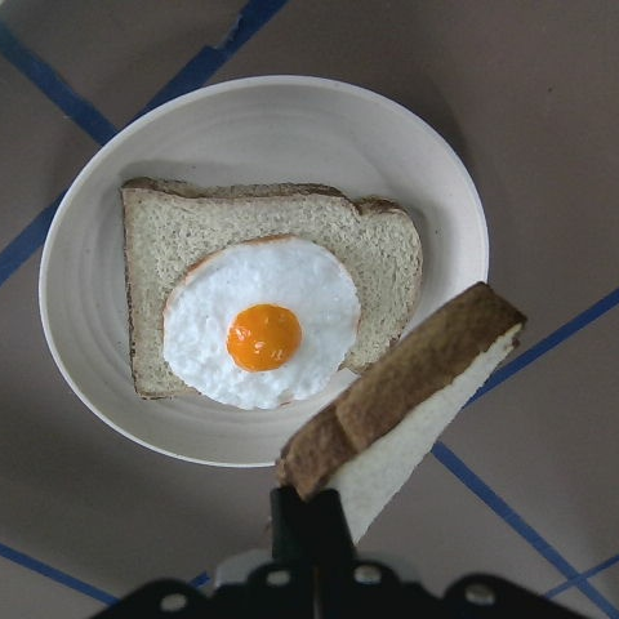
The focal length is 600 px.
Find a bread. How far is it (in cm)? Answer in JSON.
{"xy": [363, 445], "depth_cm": 14.8}
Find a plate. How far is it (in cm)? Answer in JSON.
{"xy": [274, 128], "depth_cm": 23.5}
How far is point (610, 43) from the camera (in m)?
0.250
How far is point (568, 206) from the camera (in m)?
0.290
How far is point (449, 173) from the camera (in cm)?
24.5
